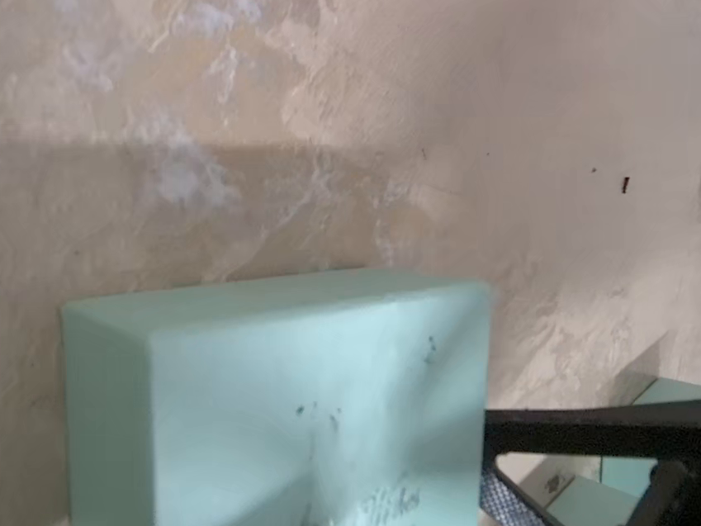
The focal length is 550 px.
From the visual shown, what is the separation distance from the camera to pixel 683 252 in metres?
0.383

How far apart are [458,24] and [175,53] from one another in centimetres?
10.0

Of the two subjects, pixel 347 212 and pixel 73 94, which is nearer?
pixel 73 94

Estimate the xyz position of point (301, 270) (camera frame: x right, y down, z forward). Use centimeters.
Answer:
(-1.3, 0.2, 13.8)

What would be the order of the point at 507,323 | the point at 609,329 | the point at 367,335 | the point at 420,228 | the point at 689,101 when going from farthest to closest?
the point at 689,101
the point at 609,329
the point at 507,323
the point at 420,228
the point at 367,335

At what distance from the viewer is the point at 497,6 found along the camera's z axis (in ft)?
0.641

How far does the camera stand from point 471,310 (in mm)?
130

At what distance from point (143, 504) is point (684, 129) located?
0.375m

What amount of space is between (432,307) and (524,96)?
0.407ft

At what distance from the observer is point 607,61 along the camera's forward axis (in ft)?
0.889

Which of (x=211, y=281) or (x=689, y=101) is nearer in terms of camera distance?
(x=211, y=281)

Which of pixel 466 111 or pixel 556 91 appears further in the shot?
pixel 556 91

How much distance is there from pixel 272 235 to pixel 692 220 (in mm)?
350

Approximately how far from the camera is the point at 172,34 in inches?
4.27

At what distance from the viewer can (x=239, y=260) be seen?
124 millimetres

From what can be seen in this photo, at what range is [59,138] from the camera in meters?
0.094

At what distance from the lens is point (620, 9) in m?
0.275

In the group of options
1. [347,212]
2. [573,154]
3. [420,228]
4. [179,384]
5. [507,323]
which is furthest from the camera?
[573,154]

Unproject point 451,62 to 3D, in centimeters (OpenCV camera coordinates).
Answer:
(2.9, -5.7, 17.7)

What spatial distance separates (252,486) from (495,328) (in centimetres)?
14.6

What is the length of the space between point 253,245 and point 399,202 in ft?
0.174

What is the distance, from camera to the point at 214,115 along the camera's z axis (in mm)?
116

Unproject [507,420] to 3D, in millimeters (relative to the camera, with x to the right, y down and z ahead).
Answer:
(38, 37, 146)
